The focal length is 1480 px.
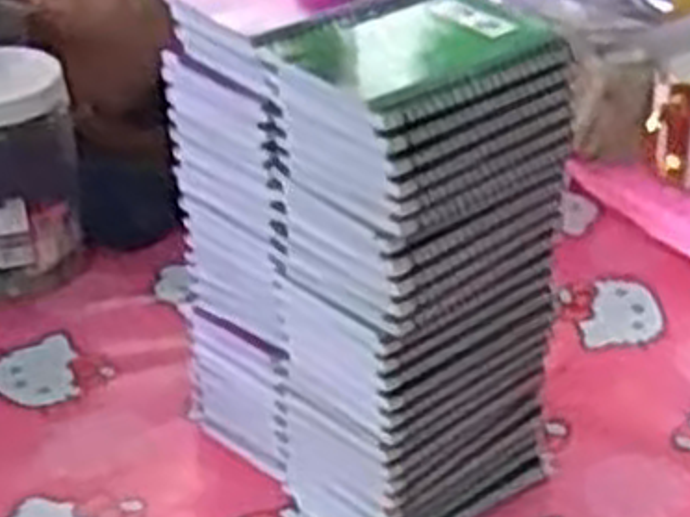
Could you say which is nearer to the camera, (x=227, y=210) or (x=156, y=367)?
(x=227, y=210)

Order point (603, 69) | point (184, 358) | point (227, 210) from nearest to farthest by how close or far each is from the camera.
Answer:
1. point (227, 210)
2. point (184, 358)
3. point (603, 69)

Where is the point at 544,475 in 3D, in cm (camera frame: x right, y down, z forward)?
(11.9, 12.9, 87.9)

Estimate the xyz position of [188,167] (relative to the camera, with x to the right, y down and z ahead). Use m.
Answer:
(-0.088, -0.052, 0.848)

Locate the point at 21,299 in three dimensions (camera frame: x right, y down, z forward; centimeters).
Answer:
(-23.1, 2.9, 108.5)

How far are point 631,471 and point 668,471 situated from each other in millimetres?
22

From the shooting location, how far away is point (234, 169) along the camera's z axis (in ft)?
2.667

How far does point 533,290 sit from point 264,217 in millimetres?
153

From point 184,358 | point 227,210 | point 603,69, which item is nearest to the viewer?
point 227,210

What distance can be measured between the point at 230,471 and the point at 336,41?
28.0 cm

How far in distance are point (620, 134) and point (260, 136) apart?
490mm

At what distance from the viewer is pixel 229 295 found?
0.857 metres

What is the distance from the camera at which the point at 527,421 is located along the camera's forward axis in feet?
2.859

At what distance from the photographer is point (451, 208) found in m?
0.731

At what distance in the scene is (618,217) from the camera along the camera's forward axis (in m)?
1.128

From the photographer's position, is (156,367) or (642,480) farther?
(156,367)

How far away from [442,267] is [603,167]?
0.470 m

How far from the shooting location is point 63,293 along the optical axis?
1.077 metres

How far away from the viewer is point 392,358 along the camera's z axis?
2.476 ft

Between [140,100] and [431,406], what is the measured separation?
494 mm

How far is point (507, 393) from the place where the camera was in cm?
83.9

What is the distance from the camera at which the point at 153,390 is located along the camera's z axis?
37.87 inches
